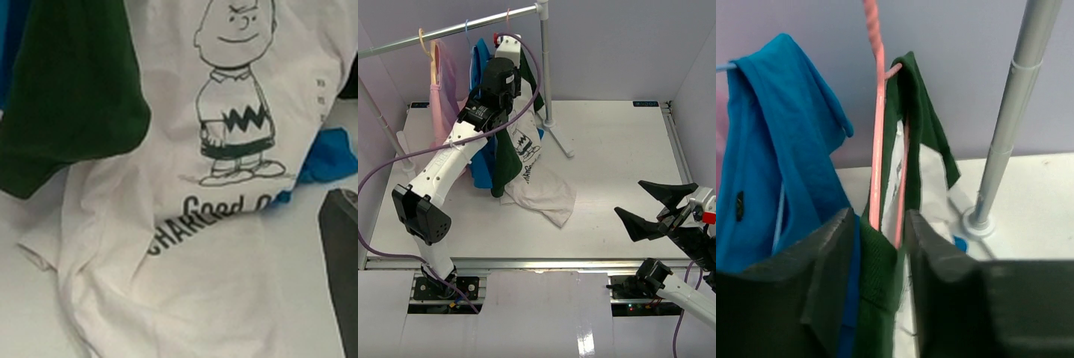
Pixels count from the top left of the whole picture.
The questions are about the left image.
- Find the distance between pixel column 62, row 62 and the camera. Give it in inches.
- The range from the camera to pixel column 62, row 62 is 20.4 inches.
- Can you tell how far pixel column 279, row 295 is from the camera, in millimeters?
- In camera coordinates, pixel column 279, row 295 has a depth of 616 millimeters.
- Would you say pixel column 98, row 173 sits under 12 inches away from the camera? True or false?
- false
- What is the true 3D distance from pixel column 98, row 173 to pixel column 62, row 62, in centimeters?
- Going straight from pixel column 98, row 173 to pixel column 62, row 62 covers 15.2 centimeters.
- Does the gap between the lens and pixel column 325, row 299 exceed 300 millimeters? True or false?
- true
